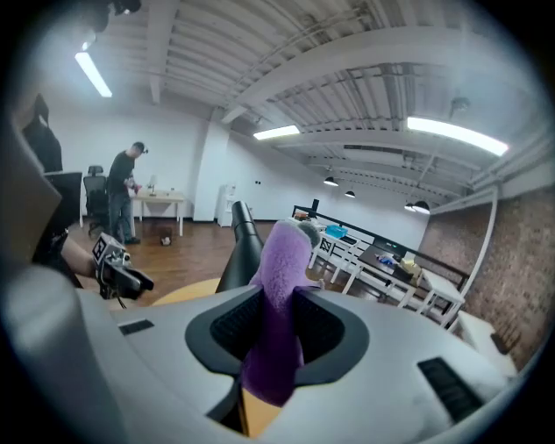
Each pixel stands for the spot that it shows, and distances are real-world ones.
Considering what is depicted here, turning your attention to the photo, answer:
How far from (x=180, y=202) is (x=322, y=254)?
10.340 ft

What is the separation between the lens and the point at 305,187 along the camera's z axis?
5551mm

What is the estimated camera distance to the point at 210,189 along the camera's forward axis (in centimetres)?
309.0

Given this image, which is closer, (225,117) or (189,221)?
(225,117)

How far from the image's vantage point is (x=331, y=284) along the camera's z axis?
201.5 centimetres

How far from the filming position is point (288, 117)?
2454 millimetres

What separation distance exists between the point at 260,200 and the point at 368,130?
3565mm

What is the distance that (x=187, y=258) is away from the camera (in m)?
1.778

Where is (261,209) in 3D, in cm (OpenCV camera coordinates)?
(-55.2, -44.5, 456.8)

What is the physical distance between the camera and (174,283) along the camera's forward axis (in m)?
1.256

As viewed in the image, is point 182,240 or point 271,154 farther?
point 271,154

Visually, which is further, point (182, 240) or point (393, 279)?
point (182, 240)

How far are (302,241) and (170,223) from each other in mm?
3614

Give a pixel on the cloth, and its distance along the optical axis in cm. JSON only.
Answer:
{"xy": [280, 287], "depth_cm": 9.5}

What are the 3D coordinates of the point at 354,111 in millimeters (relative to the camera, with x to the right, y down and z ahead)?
(1303, -1874, 1629)

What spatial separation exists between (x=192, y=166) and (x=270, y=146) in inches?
95.98

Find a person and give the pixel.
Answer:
(124, 193)

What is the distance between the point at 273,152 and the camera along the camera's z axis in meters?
4.056

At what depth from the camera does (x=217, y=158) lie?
9.529ft
